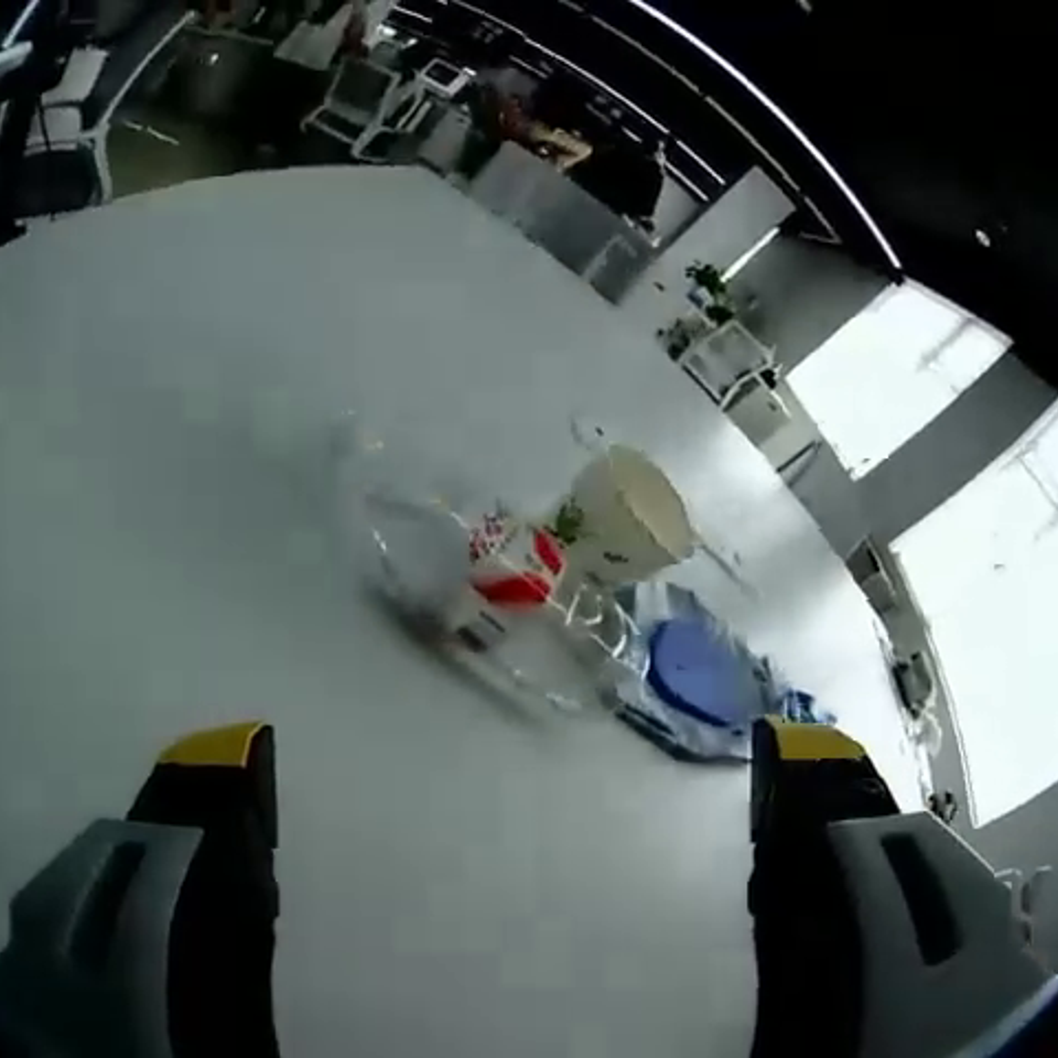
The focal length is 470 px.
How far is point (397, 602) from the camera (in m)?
0.203
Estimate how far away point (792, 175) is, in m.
3.370
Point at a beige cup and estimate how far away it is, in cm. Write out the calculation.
Position in the image: (620, 523)
Opposite edges: (589, 464), (649, 577)
Span in the image = √((649 − 589)² + (577 − 464)²) = 128 px
Actual span ≈ 6.4 cm
Distance = focal length × actual span ÷ span in the image = 470 × 6.4 ÷ 128 = 23.5 cm
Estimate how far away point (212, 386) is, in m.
0.195
